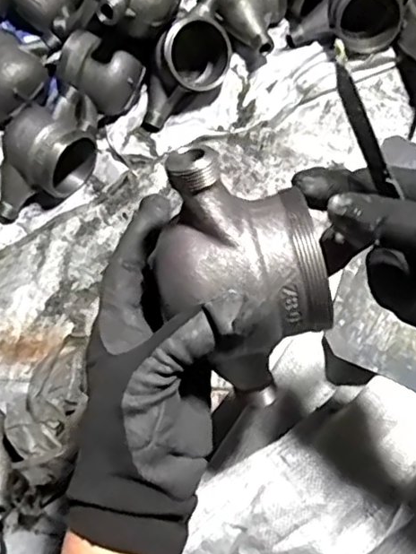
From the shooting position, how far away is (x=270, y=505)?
455 mm

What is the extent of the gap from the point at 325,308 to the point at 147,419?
4.02 inches

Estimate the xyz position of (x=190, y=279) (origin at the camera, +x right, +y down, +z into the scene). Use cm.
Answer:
(-0.8, 0.1, 29.7)

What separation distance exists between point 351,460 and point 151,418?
9.60 inches

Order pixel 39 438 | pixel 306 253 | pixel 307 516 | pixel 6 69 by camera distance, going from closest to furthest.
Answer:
pixel 306 253 < pixel 307 516 < pixel 39 438 < pixel 6 69

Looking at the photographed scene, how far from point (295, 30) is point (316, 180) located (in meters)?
0.522

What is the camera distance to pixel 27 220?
72.2cm

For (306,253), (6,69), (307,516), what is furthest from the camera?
(6,69)

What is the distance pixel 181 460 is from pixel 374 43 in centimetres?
60.9

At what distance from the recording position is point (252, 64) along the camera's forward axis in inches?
29.87

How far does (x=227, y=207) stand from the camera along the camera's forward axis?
0.982ft

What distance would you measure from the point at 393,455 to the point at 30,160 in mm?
461

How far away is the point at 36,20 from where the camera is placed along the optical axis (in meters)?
0.798

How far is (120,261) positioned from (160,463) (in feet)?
0.359

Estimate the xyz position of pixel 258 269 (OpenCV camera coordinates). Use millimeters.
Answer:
(24, -4, 295)

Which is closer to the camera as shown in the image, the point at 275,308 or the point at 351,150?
the point at 275,308

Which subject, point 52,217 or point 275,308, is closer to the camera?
point 275,308

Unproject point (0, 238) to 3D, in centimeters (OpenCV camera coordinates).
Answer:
(-23.6, -4.3, 71.7)

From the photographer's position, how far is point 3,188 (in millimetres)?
705

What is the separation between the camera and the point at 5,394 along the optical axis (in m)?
0.652

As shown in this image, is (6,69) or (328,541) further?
(6,69)

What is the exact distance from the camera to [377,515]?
0.465m

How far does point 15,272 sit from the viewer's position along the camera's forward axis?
0.703m
